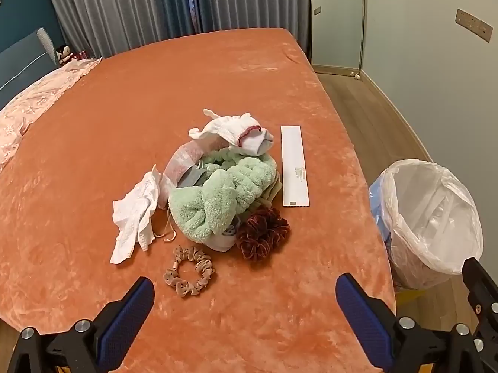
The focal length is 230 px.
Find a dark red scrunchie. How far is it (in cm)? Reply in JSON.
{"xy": [264, 231], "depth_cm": 32.0}
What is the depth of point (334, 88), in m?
1.548
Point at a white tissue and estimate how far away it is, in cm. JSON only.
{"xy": [131, 216], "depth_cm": 35.3}
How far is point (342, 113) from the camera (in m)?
1.336
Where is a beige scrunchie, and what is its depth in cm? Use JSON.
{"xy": [193, 254], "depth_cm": 32.4}
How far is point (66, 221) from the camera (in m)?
0.401
